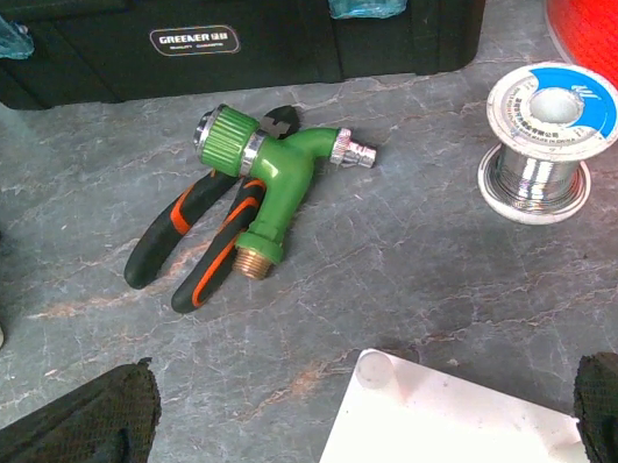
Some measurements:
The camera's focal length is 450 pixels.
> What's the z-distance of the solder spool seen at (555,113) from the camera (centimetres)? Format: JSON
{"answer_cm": 22.2}
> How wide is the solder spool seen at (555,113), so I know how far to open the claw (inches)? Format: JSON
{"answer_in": 2.0}
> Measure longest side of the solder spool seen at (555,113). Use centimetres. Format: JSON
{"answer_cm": 8.8}
